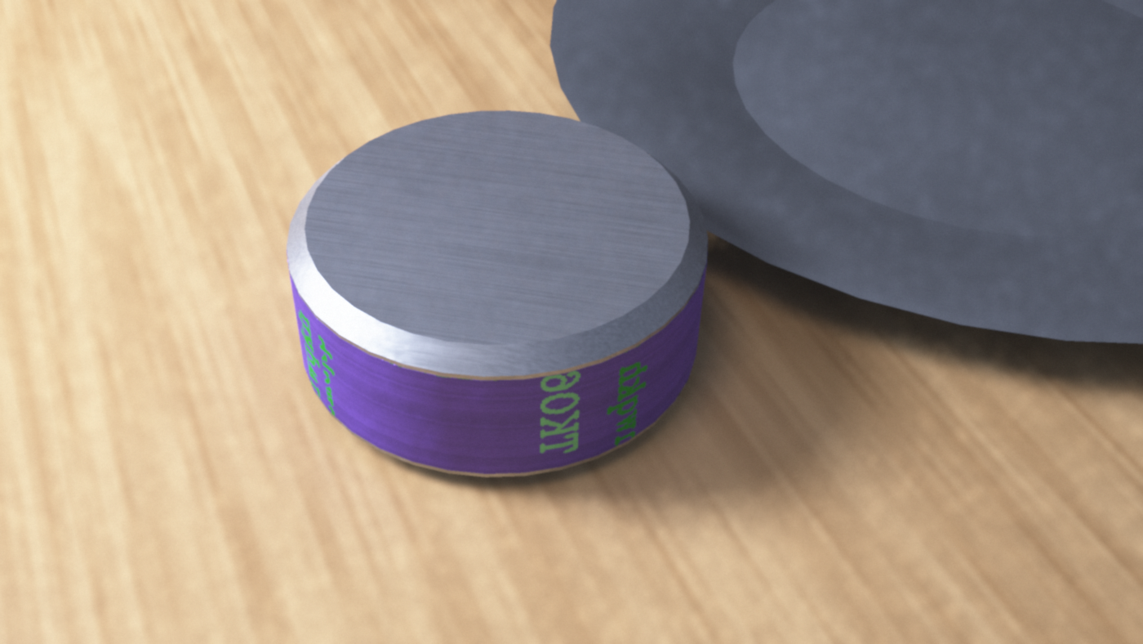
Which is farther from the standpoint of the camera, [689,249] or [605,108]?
[605,108]

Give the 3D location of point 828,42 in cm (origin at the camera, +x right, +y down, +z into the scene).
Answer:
(7.5, -8.1, 37.7)

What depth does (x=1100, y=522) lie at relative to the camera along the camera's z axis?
250 mm

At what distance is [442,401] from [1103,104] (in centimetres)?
21.9

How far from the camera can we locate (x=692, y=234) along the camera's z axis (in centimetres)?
25.9

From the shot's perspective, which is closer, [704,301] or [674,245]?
[674,245]

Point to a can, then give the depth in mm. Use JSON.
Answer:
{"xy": [498, 292], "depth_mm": 243}

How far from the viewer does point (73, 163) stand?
13.02 inches

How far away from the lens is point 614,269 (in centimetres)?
24.9

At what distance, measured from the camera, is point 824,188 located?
12.57 inches

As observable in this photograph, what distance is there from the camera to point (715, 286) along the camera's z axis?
30.0 cm

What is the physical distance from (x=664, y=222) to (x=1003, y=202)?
107 mm

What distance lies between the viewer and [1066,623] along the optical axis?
0.762ft

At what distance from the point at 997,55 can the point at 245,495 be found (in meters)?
0.248

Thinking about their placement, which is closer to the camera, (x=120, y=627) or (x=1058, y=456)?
(x=120, y=627)

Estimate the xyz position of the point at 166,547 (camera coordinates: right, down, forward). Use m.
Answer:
(-0.075, 0.042, 0.241)

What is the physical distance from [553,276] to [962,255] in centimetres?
10.4

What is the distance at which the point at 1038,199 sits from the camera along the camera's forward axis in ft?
1.054
